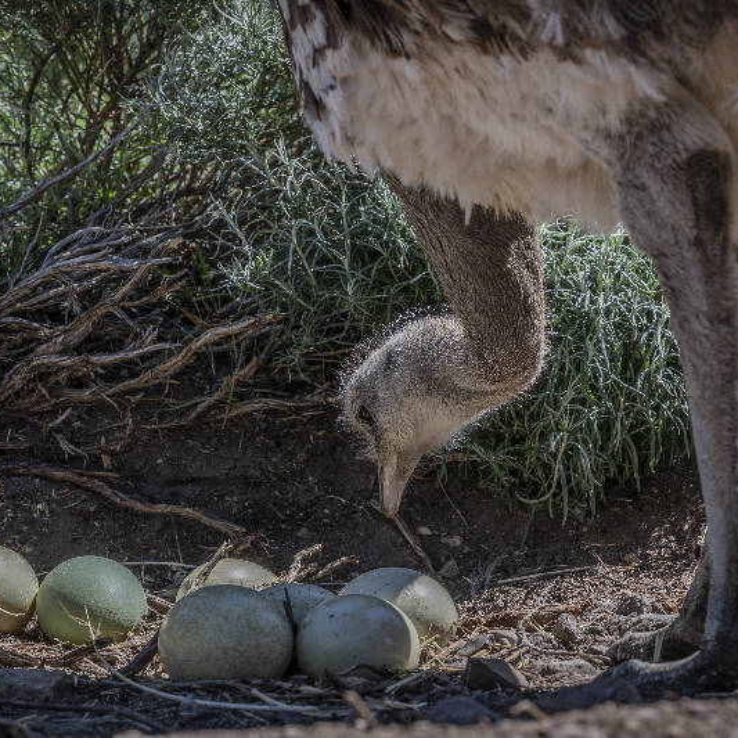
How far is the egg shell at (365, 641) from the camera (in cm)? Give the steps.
Endpoints: (295, 639), (417, 630)
Physical size ≈ 30.4 cm
Apparent size = √((417 - 295)² + (639 - 630)²) = 122 px
Focal length ≈ 1180 px
Distance = focal length · physical size / apparent size = 1180 · 30.4 / 122 = 294.0 cm
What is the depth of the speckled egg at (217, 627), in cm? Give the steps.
Endpoints: (157, 636), (294, 636)
Physical size ≈ 34.1 cm
Apparent size = 294 - 157 = 137 px
Distance = focal length · physical size / apparent size = 1180 · 34.1 / 137 = 293.7 cm
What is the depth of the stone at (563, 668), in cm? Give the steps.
Endpoints: (537, 670), (596, 668)
Physical size ≈ 15.0 cm
Apparent size = √((596 - 537)² + (670 - 668)²) = 59 px
Distance = focal length · physical size / apparent size = 1180 · 15.0 / 59 = 300.0 cm
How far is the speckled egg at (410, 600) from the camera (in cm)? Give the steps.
Endpoints: (351, 579), (452, 637)
Physical size ≈ 32.7 cm
Apparent size = √((452 - 351)² + (637 - 579)²) = 116 px
Distance = focal length · physical size / apparent size = 1180 · 32.7 / 116 = 332.6 cm
